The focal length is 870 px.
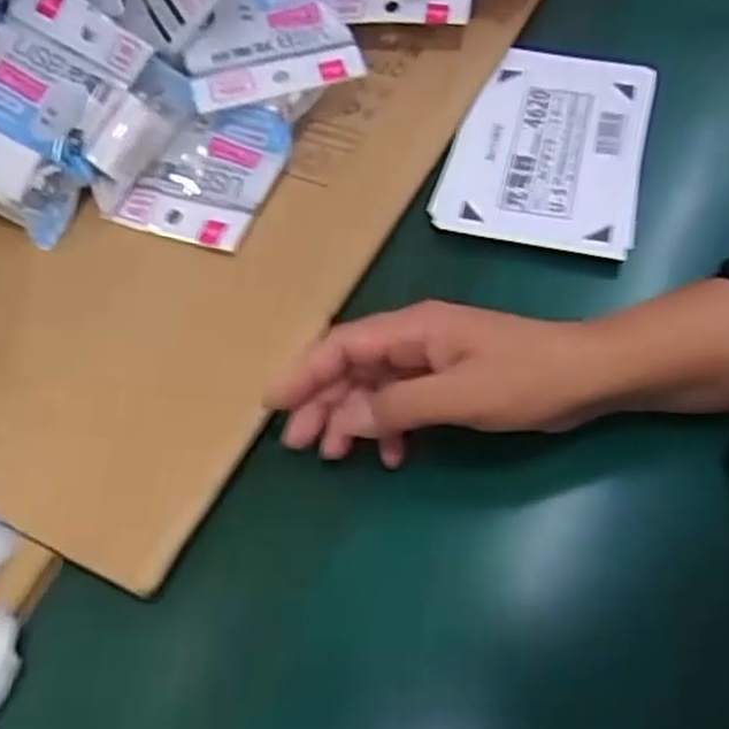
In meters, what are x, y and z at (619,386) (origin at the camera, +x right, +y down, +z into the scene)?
(0.112, 0.010, 0.377)

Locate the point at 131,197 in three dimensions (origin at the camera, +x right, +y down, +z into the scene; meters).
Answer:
(-0.134, -0.097, 0.510)

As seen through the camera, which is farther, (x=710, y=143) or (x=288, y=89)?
(x=710, y=143)

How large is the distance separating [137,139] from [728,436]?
1.180 feet

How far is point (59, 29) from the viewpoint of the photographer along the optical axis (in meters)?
0.517

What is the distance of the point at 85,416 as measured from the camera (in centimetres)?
46.7

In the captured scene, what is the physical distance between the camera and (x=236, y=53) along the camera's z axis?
1.679 ft

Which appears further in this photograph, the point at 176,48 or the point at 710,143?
the point at 710,143

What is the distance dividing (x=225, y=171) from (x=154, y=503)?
187 millimetres

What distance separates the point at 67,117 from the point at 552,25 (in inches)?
12.87

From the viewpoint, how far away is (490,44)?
55.3 centimetres

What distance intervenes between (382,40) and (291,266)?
7.12 inches

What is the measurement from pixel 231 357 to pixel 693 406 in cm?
23.3

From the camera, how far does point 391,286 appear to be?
49.1 centimetres

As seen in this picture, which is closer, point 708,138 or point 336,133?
point 336,133

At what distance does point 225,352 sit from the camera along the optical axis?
46.2 centimetres

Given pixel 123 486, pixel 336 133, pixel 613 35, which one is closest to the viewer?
pixel 123 486

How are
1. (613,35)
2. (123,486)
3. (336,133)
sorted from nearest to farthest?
1. (123,486)
2. (336,133)
3. (613,35)

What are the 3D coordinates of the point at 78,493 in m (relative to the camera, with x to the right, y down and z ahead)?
(-0.151, 0.068, 0.472)

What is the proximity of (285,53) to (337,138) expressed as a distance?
0.056 metres

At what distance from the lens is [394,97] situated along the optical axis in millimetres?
539

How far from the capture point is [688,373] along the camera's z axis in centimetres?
38.2

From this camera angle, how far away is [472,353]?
373mm
